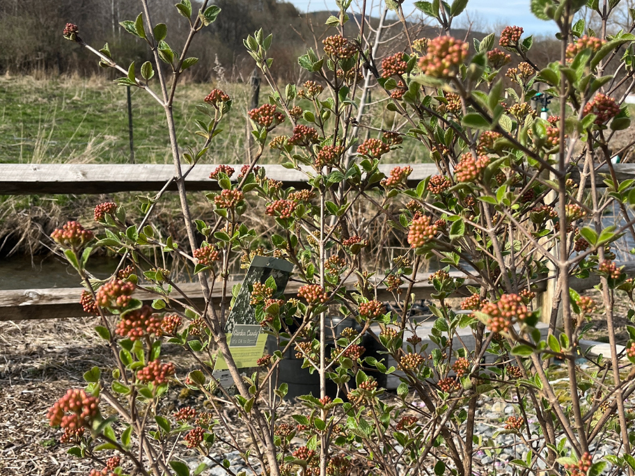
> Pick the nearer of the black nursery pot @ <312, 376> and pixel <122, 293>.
pixel <122, 293>
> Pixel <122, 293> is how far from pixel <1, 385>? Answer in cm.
137.3 cm
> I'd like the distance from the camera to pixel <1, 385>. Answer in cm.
215.6 cm
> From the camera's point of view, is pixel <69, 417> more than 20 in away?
yes
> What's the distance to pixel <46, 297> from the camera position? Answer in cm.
215.3 cm
